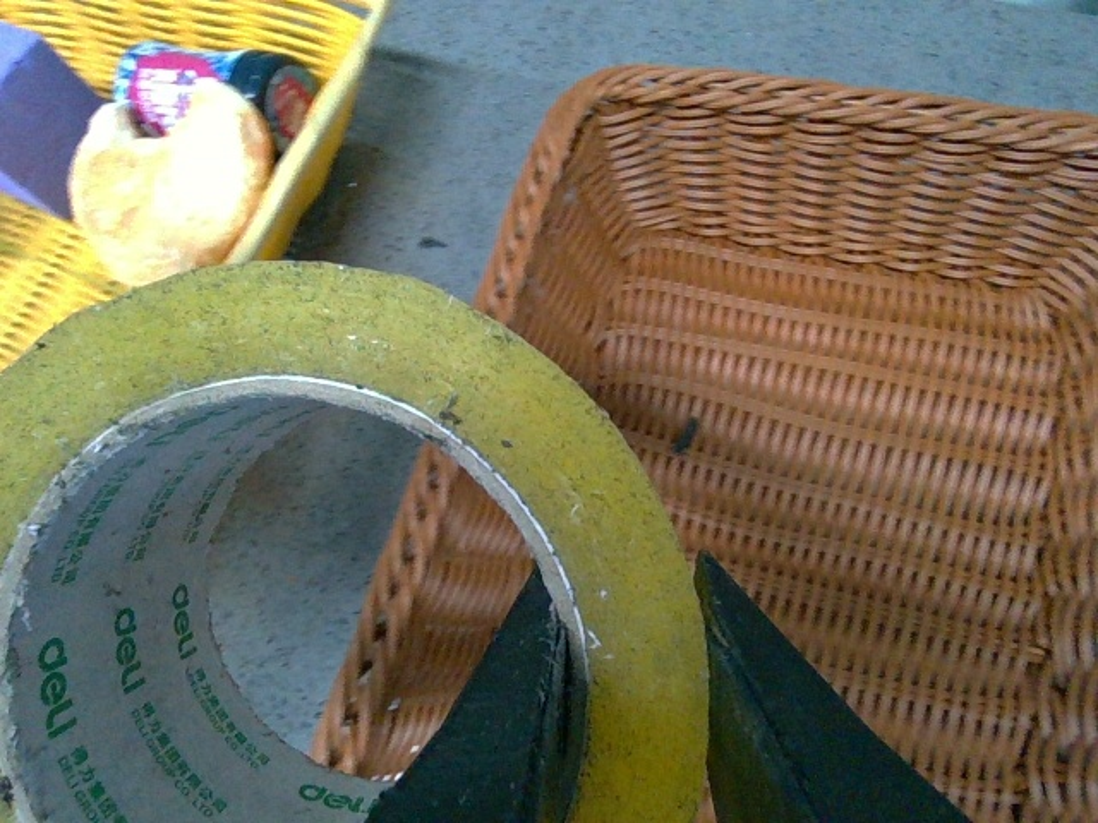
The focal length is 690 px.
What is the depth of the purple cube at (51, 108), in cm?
30.9
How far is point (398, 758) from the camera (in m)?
0.200
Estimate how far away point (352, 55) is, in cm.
28.1
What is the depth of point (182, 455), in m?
0.099
